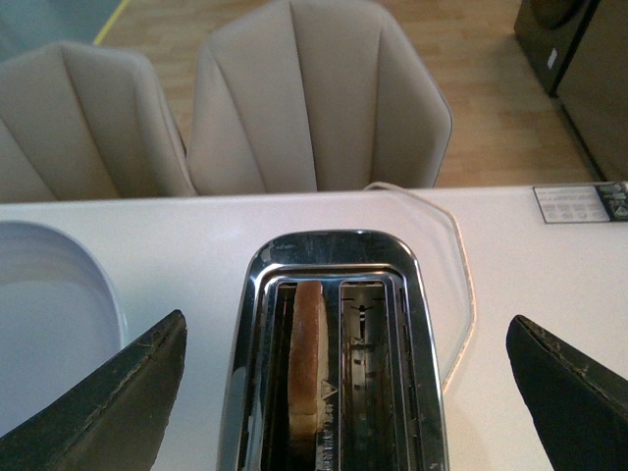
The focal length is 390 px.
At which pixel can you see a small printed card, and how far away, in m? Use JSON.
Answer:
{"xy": [580, 200], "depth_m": 0.576}

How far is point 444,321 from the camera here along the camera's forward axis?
49.1 centimetres

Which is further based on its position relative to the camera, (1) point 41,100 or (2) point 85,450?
(1) point 41,100

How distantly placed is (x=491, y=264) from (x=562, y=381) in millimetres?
493

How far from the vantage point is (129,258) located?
603mm

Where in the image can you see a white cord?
(466, 268)

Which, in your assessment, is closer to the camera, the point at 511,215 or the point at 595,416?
the point at 595,416

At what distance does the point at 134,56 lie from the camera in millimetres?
659

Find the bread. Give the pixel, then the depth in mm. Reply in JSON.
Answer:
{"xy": [306, 362], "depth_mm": 256}

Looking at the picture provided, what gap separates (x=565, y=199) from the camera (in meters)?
0.578

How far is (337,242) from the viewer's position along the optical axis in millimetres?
345

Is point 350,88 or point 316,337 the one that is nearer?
point 316,337

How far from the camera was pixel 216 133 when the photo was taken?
691 mm

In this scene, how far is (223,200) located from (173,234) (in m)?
0.097

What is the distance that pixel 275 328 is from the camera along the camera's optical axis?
31.5cm

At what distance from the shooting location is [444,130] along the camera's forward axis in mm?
709

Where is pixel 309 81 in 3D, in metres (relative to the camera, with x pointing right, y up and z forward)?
(-0.008, 0.297, 0.732)

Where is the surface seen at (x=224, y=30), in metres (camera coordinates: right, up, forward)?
(-0.155, 0.361, 0.669)

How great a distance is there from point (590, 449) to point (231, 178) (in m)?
0.713

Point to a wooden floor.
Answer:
(481, 78)

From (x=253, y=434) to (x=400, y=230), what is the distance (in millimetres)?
386
